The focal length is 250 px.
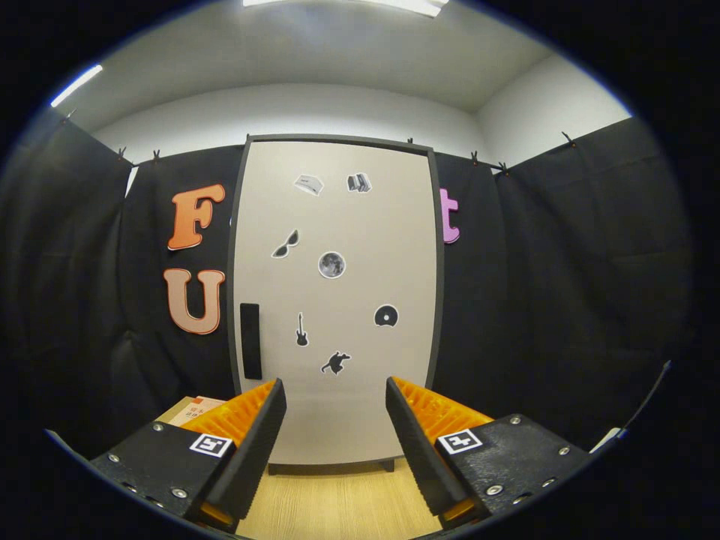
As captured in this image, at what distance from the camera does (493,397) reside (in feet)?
2.93

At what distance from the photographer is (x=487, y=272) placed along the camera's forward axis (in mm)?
940

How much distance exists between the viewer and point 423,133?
120.8cm

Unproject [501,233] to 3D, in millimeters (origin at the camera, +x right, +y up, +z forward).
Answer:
(649, 194, 984)

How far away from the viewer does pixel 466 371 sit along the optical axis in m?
0.88

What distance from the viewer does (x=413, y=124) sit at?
1207 millimetres

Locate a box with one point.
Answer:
[194,412]

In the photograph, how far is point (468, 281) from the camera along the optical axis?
914 millimetres

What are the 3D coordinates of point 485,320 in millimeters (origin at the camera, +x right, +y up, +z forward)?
(529, -233, 914)

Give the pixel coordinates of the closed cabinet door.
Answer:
(338, 300)

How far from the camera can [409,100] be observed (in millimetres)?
1246

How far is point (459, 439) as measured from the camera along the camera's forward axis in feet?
0.20
